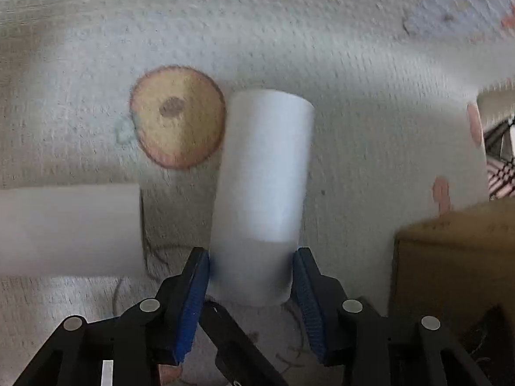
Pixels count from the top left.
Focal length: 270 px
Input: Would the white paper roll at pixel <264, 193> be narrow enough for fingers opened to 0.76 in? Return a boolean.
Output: false
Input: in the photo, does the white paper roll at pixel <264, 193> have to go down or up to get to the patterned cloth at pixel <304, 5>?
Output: up
